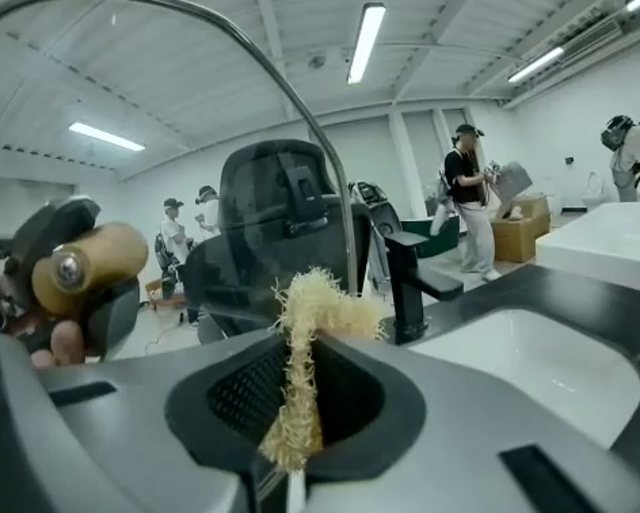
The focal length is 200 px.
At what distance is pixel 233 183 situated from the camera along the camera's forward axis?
411 mm

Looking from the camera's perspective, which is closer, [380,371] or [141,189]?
[380,371]

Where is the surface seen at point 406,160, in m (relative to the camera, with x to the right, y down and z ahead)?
(1.592, -1.692, 3.322)

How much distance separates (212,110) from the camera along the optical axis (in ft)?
7.576

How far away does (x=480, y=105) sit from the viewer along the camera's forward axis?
2.940m

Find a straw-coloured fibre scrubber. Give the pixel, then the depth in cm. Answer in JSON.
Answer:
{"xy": [304, 333], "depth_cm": 10.7}

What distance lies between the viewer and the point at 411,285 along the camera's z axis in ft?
1.042

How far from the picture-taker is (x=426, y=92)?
2839 millimetres

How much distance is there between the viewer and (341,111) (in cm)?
306.4

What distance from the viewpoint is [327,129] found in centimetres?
320.3

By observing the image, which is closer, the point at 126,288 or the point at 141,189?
the point at 126,288

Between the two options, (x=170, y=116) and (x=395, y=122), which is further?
(x=395, y=122)

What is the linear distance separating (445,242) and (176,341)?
12.906 feet

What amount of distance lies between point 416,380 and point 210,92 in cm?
316.8

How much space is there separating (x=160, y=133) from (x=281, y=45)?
2.085m

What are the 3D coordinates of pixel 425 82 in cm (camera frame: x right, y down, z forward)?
(186.3, -287.5, 253.4)

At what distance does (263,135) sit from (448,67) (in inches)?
129.46

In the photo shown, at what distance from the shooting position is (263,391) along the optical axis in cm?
8.8
